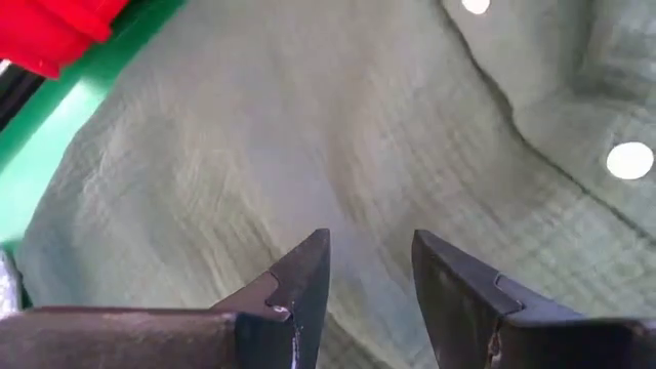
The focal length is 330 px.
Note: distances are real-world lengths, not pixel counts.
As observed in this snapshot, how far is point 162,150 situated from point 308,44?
89 mm

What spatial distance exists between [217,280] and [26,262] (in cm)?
11.2

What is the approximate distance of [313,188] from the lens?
14.2cm

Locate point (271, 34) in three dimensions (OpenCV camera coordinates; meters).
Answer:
(-0.030, -0.076, 0.163)

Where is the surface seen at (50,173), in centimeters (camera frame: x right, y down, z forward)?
(-15.6, -0.8, 18.3)

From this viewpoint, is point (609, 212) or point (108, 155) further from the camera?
point (108, 155)

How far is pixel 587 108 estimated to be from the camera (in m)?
0.118

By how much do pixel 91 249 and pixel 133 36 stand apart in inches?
4.67

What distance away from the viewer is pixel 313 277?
0.074 meters

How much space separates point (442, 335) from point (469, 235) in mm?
51

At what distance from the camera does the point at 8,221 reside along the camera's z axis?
180mm

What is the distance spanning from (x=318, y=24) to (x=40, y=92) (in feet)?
0.568

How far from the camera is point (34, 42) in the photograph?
0.151m

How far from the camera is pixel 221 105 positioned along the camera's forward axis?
6.33 inches

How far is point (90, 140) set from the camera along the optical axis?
0.173m

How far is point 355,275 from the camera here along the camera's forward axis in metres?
0.129

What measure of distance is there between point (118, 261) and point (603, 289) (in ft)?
0.648

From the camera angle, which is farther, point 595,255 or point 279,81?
point 279,81

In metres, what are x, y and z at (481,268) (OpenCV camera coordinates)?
(0.035, 0.018, 0.076)

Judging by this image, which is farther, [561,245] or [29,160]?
[29,160]

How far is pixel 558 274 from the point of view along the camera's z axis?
11.1 centimetres
